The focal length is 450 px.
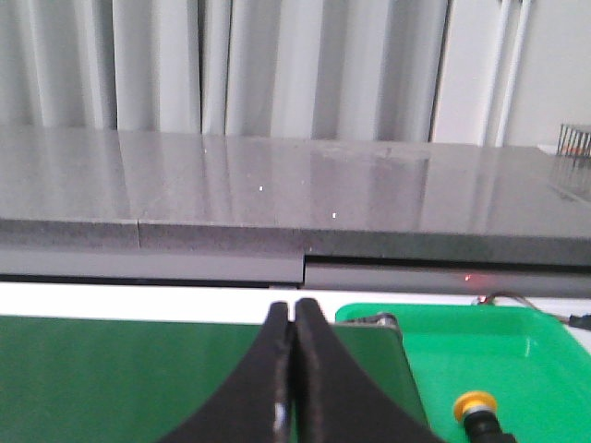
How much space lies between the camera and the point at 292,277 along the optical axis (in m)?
0.64

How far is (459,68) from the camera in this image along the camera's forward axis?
1.12 m

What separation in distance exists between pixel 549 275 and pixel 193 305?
485 mm

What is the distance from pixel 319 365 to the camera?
8.1 centimetres

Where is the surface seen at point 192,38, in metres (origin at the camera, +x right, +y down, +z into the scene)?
(-0.235, -0.406, 1.078)

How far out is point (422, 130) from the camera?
1173 millimetres

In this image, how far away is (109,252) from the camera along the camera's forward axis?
0.62 m

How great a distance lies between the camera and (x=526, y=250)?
610 millimetres

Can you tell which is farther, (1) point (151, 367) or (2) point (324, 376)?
(1) point (151, 367)

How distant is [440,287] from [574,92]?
0.80m

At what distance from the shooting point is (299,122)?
1.15 m

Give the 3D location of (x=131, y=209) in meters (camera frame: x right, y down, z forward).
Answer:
(-0.225, -0.003, 0.640)

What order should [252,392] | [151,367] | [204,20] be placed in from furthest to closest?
[204,20], [151,367], [252,392]

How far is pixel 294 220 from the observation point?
2.066 feet

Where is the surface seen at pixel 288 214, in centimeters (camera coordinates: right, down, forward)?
(-0.6, 0.5, 64.8)

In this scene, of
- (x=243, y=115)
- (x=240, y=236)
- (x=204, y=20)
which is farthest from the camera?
(x=243, y=115)

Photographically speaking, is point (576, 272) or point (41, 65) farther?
point (41, 65)

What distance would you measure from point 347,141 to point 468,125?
12.26 inches

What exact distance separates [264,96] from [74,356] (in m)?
0.89

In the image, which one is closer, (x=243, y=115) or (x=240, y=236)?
(x=240, y=236)

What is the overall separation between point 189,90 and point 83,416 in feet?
2.99

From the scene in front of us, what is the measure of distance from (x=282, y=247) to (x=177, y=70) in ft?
2.21

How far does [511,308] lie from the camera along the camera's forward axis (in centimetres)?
54.5
